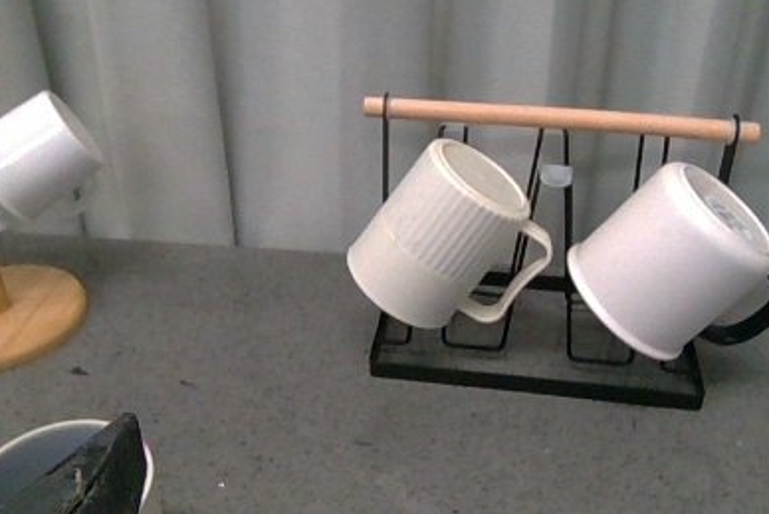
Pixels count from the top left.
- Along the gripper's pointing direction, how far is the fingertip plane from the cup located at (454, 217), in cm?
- 33.2 cm
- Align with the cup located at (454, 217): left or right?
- right
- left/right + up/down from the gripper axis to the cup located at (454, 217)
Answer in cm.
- 3.0 cm to the right, then 13.9 cm down
